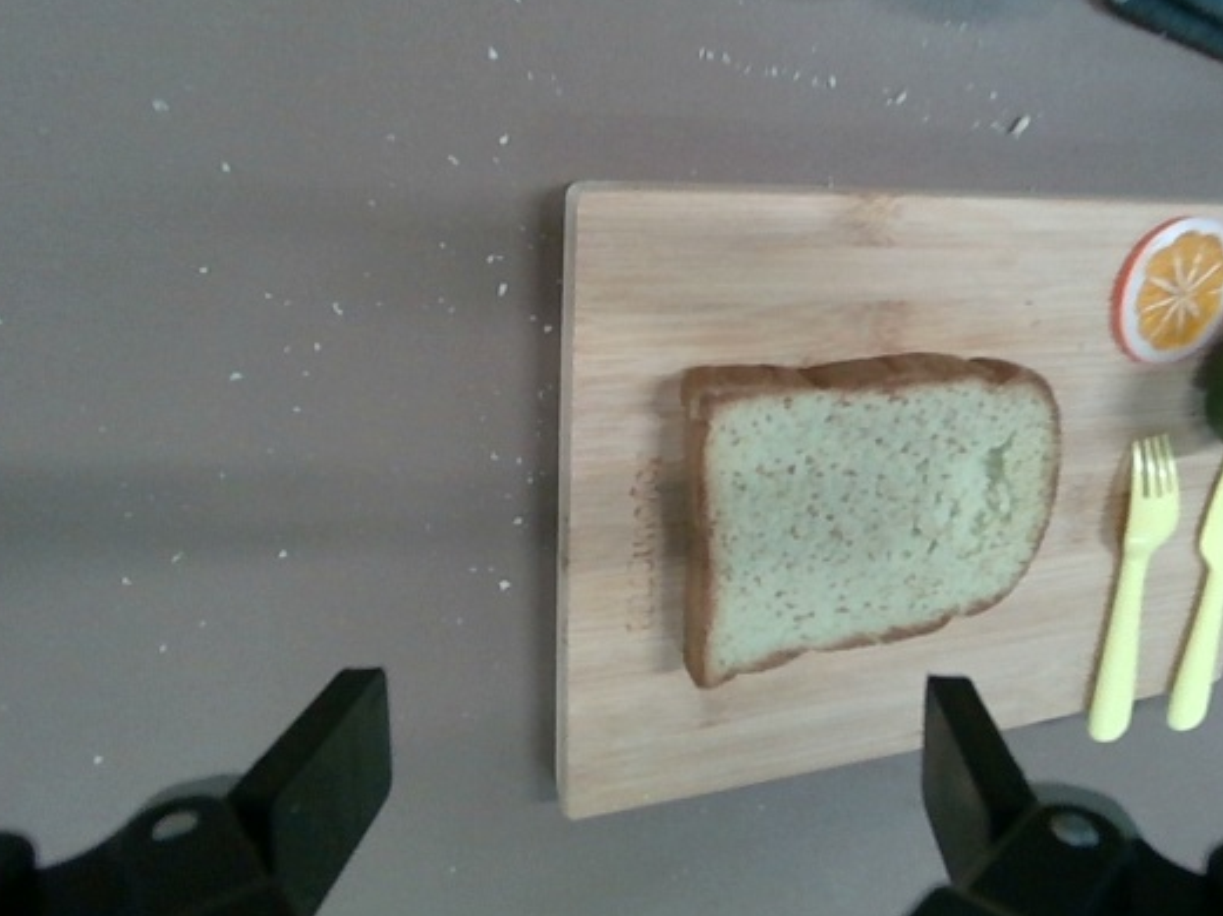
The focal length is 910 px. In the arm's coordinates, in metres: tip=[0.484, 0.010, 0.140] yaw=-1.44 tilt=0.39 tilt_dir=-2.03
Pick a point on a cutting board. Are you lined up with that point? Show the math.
Cutting board: pixel (684, 278)
Going straight down, the gripper lands at: (537, 409)
Offset right in the image ≈ 0.046 m
Offset up in the image ≈ 0.043 m
Image right, in the arm's axes = (cos(yaw), sin(yaw)) = (cos(-1.44), sin(-1.44)) = (0.130, -0.991)
Image up, in the arm's axes = (-sin(yaw), cos(yaw)) = (0.991, 0.130)
Move = offset right * image right + offset up * image up = 0.046 * (0.130, -0.991) + 0.043 * (0.991, 0.130) = (0.049, -0.040) m
Target = tip + move = (0.484, 0.010) + (0.049, -0.040) = (0.533, -0.030) m
Distance to move = sqrt(0.049^2 + (-0.040)^2) = 0.063 m
Lined up (within 0.02 m)? 0.063 >= 0.02, so no
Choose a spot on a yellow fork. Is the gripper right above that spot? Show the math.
Yellow fork: pixel (1153, 466)
Going straight down, the gripper lands at: (537, 409)
Offset right in the image ≈ 0.243 m
Offset up in the image ≈ -0.052 m
Image right, in the arm's axes = (cos(yaw), sin(yaw)) = (cos(-1.44), sin(-1.44)) = (0.130, -0.991)
Image up, in the arm's axes = (-sin(yaw), cos(yaw)) = (0.991, 0.130)
Move = offset right * image right + offset up * image up = 0.243 * (0.130, -0.991) + (-0.052) * (0.991, 0.130) = (-0.020, -0.248) m
Target = tip + move = (0.484, 0.010) + (-0.020, -0.248) = (0.464, -0.238) m
Distance to move = sqrt((-0.020)^2 + (-0.248)^2) = 0.249 m
Lined up (within 0.02 m)? 0.249 >= 0.02, so no
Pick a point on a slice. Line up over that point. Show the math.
Slice: pixel (872, 492)
Going straight down, the gripper lands at: (537, 409)
Offset right in the image ≈ 0.108 m
Offset up in the image ≈ -0.033 m
Image right, in the arm's axes = (cos(yaw), sin(yaw)) = (cos(-1.44), sin(-1.44)) = (0.130, -0.991)
Image up, in the arm's axes = (-sin(yaw), cos(yaw)) = (0.991, 0.130)
Move = offset right * image right + offset up * image up = 0.108 * (0.130, -0.991) + (-0.033) * (0.991, 0.130) = (-0.019, -0.111) m
Target = tip + move = (0.484, 0.010) + (-0.019, -0.111) = (0.465, -0.101) m
Distance to move = sqrt((-0.019)^2 + (-0.111)^2) = 0.113 m
Lined up before the move (within 0.02 m)? 0.113 >= 0.02, so no
